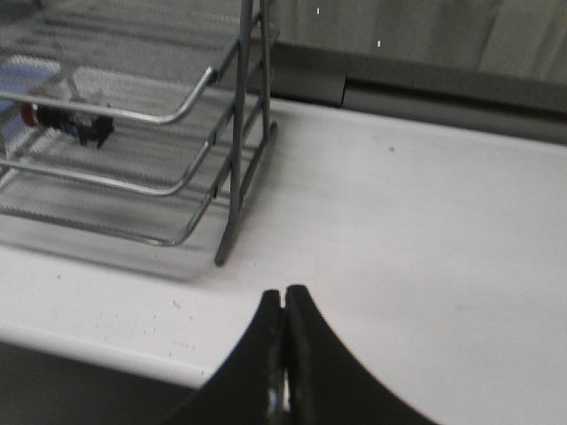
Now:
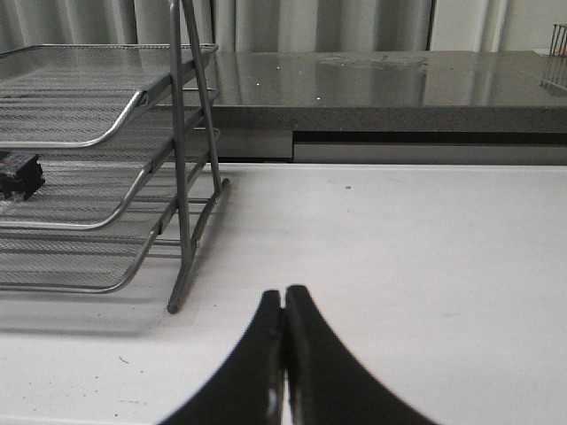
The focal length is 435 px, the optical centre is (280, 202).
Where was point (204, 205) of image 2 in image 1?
[252, 154]
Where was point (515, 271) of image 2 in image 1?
[533, 269]
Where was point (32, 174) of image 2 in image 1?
[103, 127]
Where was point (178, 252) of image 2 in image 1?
[226, 202]
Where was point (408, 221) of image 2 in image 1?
[444, 198]
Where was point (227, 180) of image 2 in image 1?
[275, 124]
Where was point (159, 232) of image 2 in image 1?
[215, 195]
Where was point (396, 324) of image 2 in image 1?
[413, 308]
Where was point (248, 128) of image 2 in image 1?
[301, 69]
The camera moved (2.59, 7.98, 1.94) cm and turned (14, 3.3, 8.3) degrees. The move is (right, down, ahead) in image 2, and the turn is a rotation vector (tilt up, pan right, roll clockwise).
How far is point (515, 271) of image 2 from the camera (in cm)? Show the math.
Match in image 1: (533, 269)
Lens distortion: small
Without the rotation = (533, 269) rotated by (-14, -3.3, -8.3) degrees = (529, 342)
Parallax in y = 342 − 271 = 71 px
Pixels from centre = 342 − 202 = 140 px
Depth = (focal length × move down − pixels from centre × move ahead) ÷ parallax = (435 × 7.98 − 140 × 1.94) ÷ 71 = (3471.3 − 271.6) ÷ 71 = 3199.7 ÷ 71 = 45.1 cm
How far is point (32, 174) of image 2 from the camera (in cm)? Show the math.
Match in image 1: (103, 127)
Lens distortion: small
Without the rotation = (103, 127) rotated by (-14, -3.3, -8.3) degrees = (73, 262)
Parallax in y = 262 − 174 = 88 px
Pixels from centre = 262 − 202 = 60 px
Depth = (focal length × move down − pixels from centre × move ahead) ÷ parallax = (435 × 7.98 − 60 × 1.94) ÷ 88 = (3471.3 − 116.4) ÷ 88 = 3354.9 ÷ 88 = 38.1 cm
